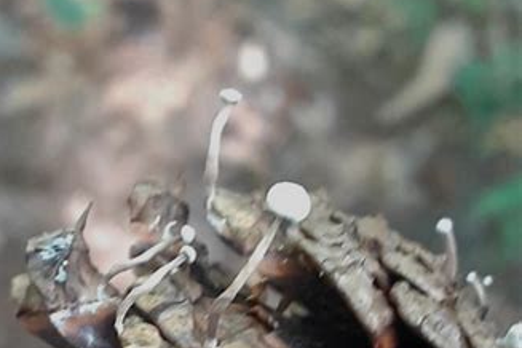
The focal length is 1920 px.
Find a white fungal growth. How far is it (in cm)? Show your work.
Location: (217, 141)
Endpoints: (208, 209), (229, 90)
Span in pixels = sqrt((229 - 208)**2 + (209 - 90)**2) = 121 px
True span ~ 1.3 cm
Depth = focal length * true span / span in pixels = 1920 * 1.3 / 121 = 20.6 cm
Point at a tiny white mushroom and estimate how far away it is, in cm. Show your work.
Location: (283, 213)
Endpoints: (208, 347), (300, 184)
Span in pixels = sqrt((300 - 208)**2 + (347 - 184)**2) = 187 px
True span ~ 1.9 cm
Depth = focal length * true span / span in pixels = 1920 * 1.9 / 187 = 19.5 cm
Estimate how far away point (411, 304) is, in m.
0.19
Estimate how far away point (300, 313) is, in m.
0.20
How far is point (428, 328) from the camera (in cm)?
19.2
